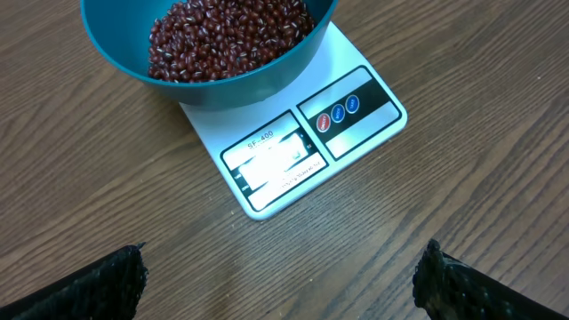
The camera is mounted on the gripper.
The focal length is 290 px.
<question>Is the pointing axis of your fingers within 3.1cm of the bowl at (209, 84)?
A) Yes
B) No</question>
<answer>B</answer>
<question>The scale at (293, 151) within 20cm of the fingers' ends?
A) No
B) Yes</question>
<answer>B</answer>
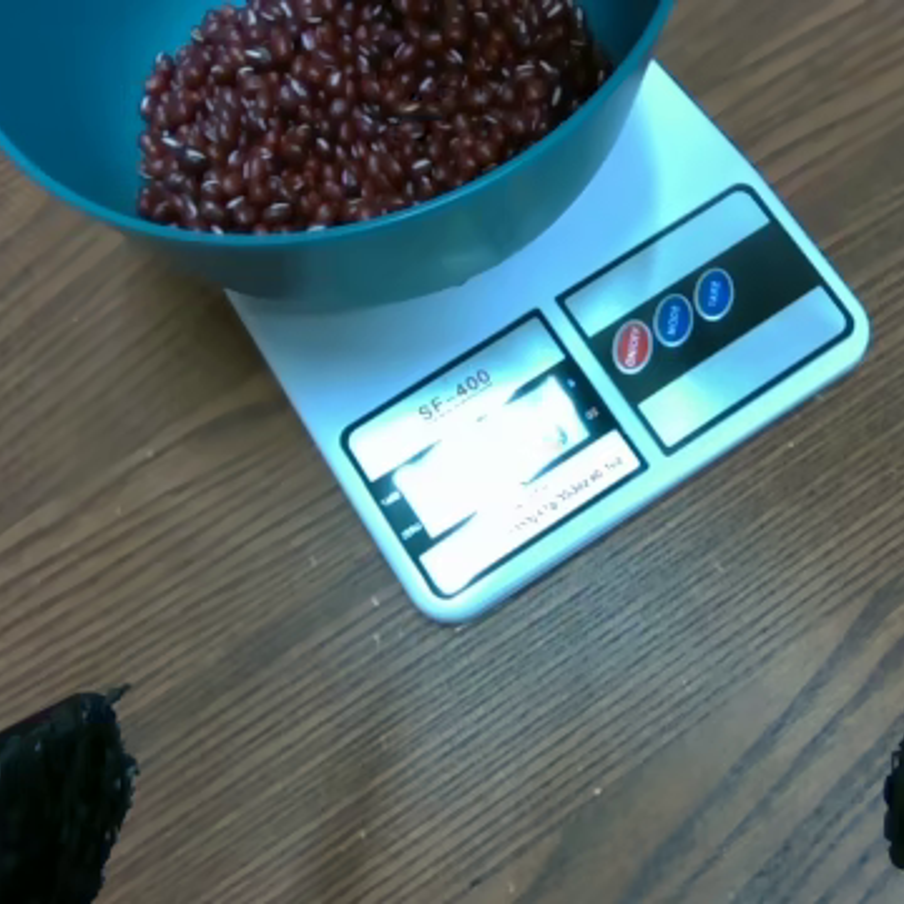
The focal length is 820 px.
<question>The white plastic scale at (709, 174) within 10cm of the fingers' ends?
A) Yes
B) No</question>
<answer>B</answer>
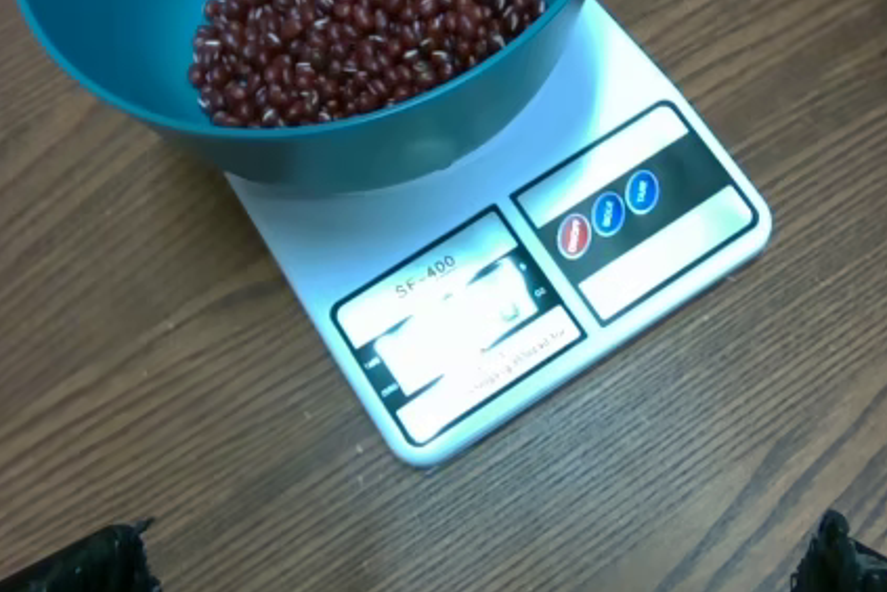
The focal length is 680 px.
<question>The bowl at (338, 139) within 20cm of the fingers' ends?
A) Yes
B) No</question>
<answer>A</answer>
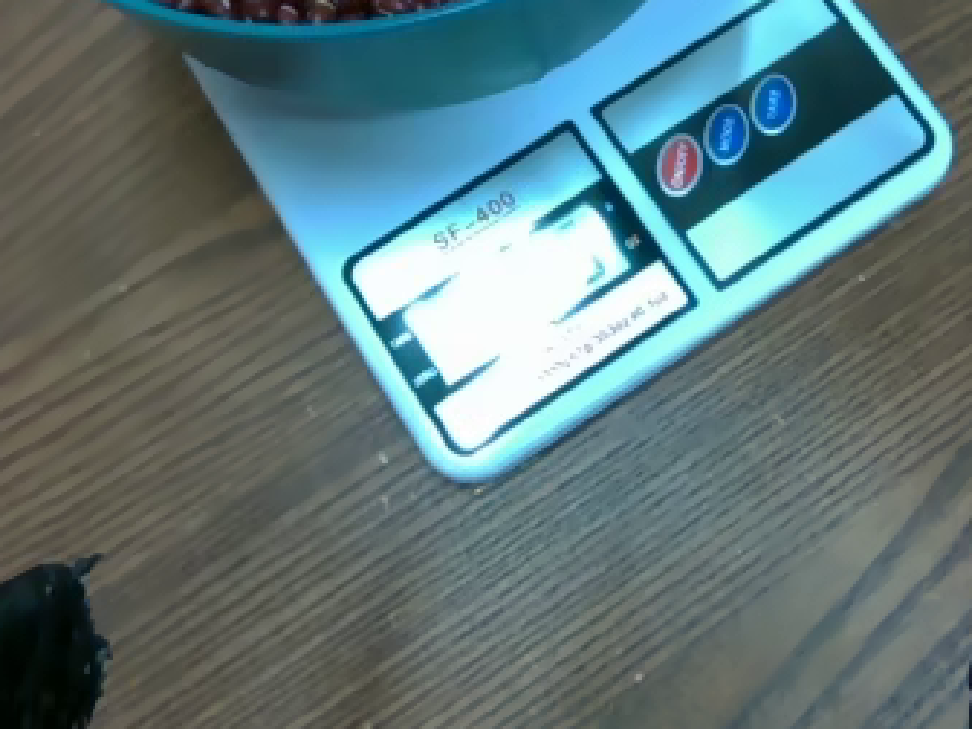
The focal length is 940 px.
<question>The scale at (623, 227) within 30cm of the fingers' ends?
A) Yes
B) No</question>
<answer>A</answer>
